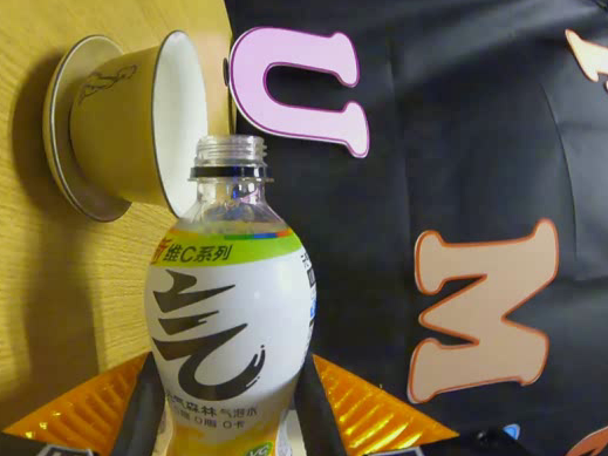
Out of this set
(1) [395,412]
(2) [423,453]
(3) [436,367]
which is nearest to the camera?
(2) [423,453]

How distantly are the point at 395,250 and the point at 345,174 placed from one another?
0.604 ft

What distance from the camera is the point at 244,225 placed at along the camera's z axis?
0.374 ft

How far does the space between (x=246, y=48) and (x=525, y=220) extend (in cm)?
68.2

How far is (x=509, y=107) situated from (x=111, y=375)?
2.844 feet

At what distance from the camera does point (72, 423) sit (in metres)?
0.08

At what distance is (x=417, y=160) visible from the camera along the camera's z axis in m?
0.69

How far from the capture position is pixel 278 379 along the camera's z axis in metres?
0.11

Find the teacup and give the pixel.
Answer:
[136,122]

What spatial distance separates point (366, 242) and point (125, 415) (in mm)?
606

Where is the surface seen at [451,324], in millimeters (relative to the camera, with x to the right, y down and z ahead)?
(276, 202, 635)

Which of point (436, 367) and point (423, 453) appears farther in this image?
point (436, 367)

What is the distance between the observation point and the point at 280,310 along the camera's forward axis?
11.0 centimetres

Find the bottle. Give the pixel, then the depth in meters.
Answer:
[231, 315], 0.103 meters

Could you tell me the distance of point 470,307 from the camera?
0.64m

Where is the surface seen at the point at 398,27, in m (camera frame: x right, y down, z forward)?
(0.235, -0.496, 0.715)

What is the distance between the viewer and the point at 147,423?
0.09 metres

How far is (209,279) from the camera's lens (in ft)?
0.34

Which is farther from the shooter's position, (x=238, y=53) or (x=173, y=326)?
(x=238, y=53)
